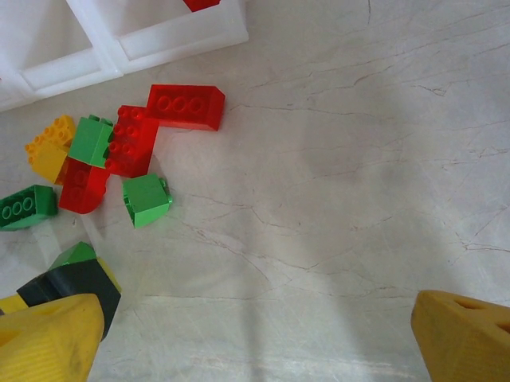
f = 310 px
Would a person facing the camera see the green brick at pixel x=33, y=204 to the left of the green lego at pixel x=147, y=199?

no

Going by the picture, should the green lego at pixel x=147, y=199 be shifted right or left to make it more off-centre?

left

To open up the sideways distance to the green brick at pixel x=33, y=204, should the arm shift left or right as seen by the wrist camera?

right

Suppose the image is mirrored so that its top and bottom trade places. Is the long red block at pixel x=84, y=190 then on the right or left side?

left

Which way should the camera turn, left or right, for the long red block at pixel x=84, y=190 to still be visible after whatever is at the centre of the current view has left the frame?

left

